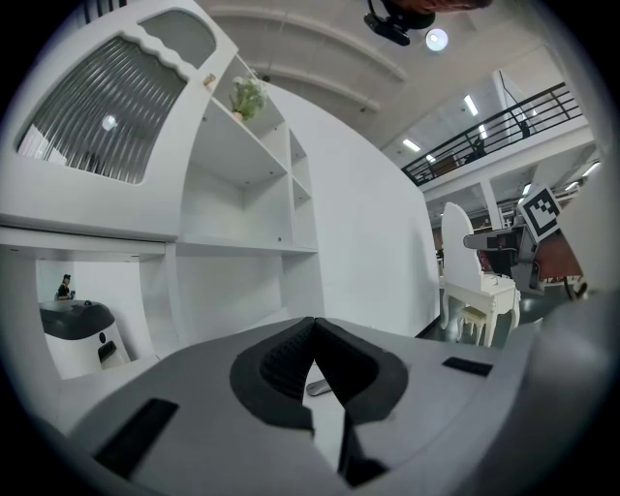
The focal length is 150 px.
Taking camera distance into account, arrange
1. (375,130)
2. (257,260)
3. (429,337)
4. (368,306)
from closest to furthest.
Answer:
(257,260)
(368,306)
(429,337)
(375,130)

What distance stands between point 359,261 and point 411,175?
4.209 meters

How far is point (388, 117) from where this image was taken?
11.766ft

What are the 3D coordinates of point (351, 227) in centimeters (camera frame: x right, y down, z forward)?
(30.5, -14.8, 111.8)

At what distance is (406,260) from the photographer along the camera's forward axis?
4.648ft

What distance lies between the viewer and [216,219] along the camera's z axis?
1.588ft

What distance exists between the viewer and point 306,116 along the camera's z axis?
1153mm

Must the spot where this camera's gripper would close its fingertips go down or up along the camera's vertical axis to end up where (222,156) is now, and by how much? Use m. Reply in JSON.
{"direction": "up", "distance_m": 0.347}

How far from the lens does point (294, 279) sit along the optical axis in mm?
853

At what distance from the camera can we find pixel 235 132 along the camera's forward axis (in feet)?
1.025

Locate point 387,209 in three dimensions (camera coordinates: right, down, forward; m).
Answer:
(0.782, -0.375, 1.392)

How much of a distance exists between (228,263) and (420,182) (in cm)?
495.2

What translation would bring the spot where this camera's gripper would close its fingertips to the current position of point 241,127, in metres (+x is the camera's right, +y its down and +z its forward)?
(-0.194, -0.367, 0.192)

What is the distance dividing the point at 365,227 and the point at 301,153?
29.93 inches

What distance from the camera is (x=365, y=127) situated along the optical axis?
413.3 cm

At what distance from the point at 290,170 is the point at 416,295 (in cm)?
179.0

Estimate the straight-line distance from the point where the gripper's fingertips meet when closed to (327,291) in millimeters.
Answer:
898

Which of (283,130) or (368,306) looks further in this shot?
(368,306)

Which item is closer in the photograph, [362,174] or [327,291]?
[327,291]

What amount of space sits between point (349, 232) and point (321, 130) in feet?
3.387

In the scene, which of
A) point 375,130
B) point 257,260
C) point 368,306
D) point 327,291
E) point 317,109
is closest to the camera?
point 257,260

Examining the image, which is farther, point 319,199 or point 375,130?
point 375,130

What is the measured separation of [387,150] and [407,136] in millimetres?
882

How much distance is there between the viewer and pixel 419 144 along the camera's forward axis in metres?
3.895

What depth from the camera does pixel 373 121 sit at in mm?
3867

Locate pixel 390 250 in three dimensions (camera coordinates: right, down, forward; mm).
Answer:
(755, 43, 1307)

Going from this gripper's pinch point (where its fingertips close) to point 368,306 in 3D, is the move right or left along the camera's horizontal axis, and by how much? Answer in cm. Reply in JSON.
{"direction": "right", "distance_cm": 45.3}
